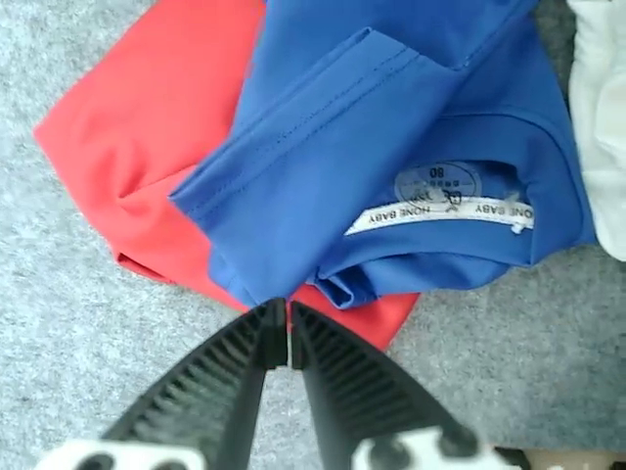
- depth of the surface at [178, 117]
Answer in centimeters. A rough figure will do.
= 20
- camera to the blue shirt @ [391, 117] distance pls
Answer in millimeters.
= 174
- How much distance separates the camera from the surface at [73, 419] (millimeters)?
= 276
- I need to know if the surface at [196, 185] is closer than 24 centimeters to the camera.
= yes
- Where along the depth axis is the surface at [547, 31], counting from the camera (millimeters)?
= 192
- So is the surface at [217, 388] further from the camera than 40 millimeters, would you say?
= yes
